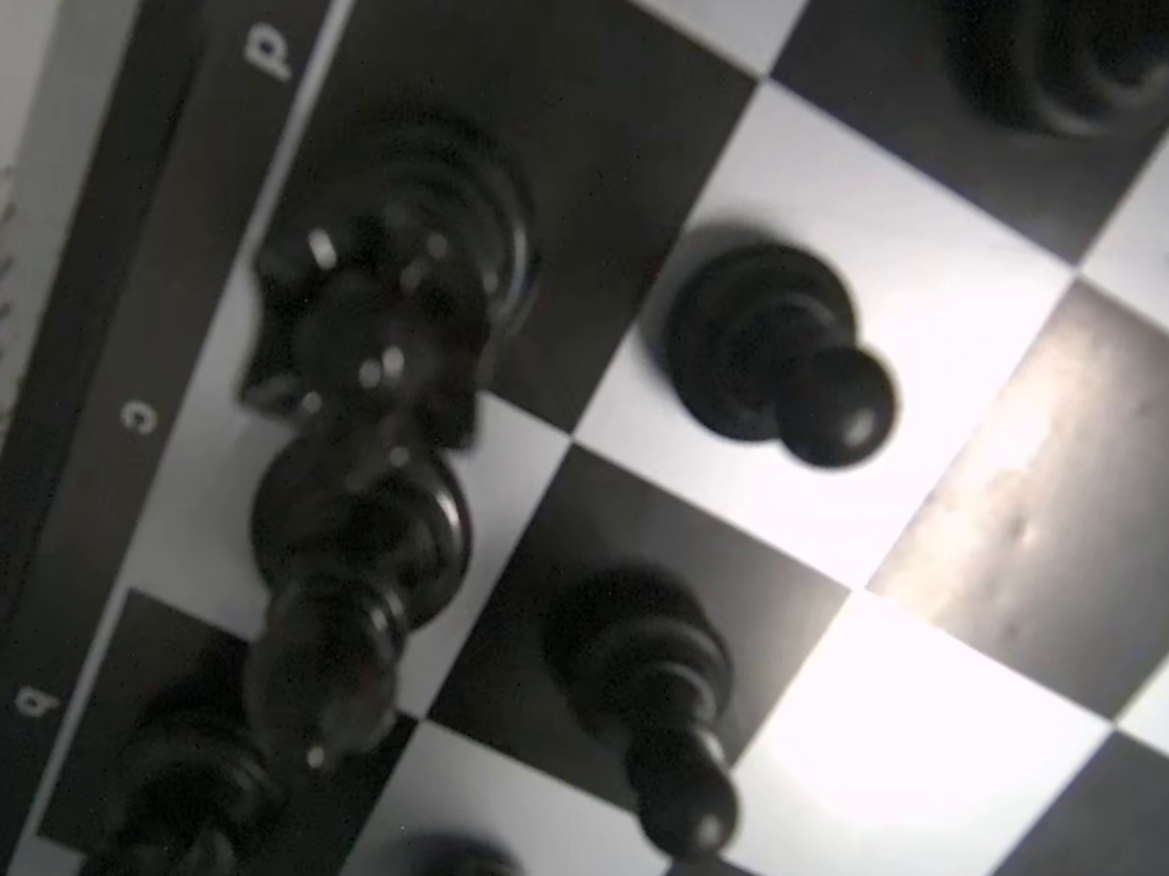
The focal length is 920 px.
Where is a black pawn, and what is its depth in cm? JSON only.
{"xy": [634, 643], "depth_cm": 8.4}
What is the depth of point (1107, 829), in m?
0.098
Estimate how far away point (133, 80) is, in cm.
7.4
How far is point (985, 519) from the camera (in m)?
0.086
